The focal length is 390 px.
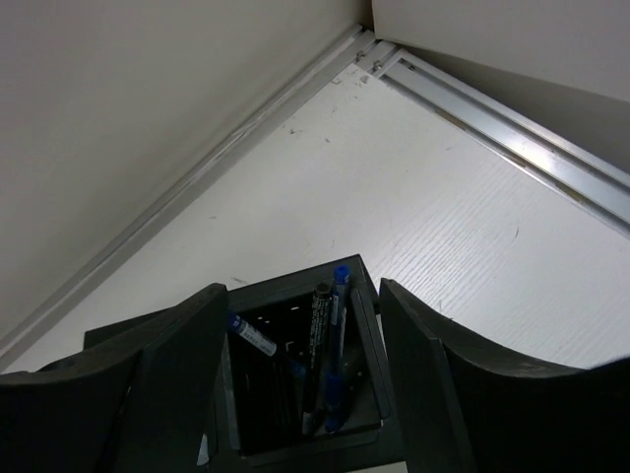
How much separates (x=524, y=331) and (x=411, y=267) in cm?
10.1

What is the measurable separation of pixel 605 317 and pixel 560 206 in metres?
0.10

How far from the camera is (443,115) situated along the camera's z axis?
0.40m

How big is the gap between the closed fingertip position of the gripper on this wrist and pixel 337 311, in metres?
0.07

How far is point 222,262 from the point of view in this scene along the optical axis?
0.40 meters

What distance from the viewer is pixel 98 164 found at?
389 mm

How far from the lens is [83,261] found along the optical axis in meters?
0.45

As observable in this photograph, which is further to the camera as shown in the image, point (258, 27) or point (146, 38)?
point (258, 27)

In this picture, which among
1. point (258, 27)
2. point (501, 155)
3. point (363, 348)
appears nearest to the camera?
point (363, 348)

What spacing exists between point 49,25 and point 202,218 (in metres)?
0.21

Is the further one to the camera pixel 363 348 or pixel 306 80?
pixel 306 80

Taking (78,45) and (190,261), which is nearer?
(78,45)

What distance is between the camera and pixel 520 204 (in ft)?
1.12

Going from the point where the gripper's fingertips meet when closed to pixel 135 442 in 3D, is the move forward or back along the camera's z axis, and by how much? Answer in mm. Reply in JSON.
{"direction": "back", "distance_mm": 74}

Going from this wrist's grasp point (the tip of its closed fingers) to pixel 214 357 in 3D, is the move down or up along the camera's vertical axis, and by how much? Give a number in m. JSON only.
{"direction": "down", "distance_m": 0.020}

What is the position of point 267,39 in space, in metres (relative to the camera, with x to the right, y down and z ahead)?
(-0.054, -0.219, 0.424)

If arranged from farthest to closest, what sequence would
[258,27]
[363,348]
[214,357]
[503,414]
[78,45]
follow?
[258,27] > [78,45] > [363,348] > [214,357] > [503,414]

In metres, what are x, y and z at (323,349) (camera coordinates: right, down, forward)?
(0.004, 0.066, 0.235)

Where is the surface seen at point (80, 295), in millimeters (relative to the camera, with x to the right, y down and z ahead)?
(-265, 63, 432)

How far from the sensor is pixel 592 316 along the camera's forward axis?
0.968ft

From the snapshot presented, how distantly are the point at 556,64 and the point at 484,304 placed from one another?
22.1cm

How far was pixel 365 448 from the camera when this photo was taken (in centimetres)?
18.3

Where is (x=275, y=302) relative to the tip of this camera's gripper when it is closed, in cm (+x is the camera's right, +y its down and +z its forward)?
(-1.9, 1.7, 7.5)

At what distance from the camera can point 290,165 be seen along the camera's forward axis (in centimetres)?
42.2

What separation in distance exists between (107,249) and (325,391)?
0.33 metres

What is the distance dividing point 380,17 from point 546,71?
0.658 ft

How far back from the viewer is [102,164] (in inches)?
15.47
